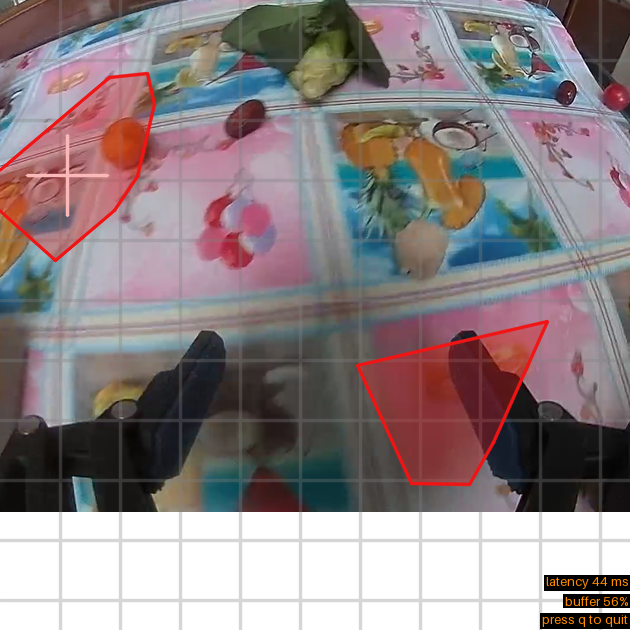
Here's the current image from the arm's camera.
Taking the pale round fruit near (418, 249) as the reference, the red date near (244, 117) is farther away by 5.3 centimeters.
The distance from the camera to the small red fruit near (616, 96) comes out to 24.1 centimeters.
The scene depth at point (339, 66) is 21.9 centimeters.
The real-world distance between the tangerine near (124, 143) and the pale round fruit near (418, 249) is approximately 17.7 centimeters.
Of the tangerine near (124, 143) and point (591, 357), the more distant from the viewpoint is the tangerine near (124, 143).
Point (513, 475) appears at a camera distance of 6.0 centimeters.
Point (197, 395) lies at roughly 8.8 centimeters from the camera.
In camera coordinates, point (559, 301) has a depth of 15.8 centimeters.
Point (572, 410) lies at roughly 12.9 centimeters from the camera.
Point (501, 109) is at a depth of 23.8 centimeters.
